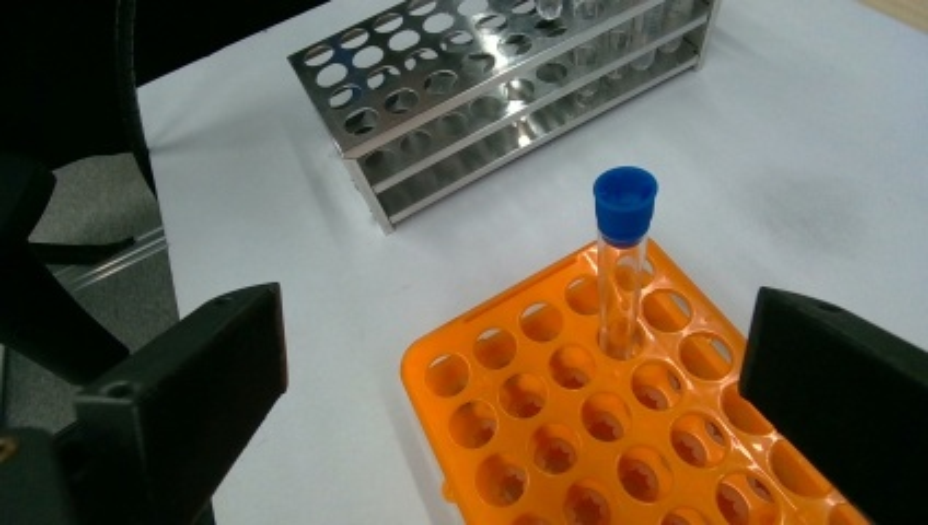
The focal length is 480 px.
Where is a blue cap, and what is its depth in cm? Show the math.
Location: (627, 184)
Edge pixels: (625, 167), (625, 246)
Size in the image = 246 - 167 = 79 px
True size: about 2.2 cm
Depth = focal length * true size / size in the image = 480 * 2.2 / 79 = 13.4 cm
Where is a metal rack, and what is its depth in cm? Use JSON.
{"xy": [456, 82], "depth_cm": 25.4}
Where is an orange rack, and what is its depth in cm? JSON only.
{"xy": [581, 438], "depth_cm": 17.3}
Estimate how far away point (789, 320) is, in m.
0.08
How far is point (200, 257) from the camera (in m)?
0.32
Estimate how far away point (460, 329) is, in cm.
20.3
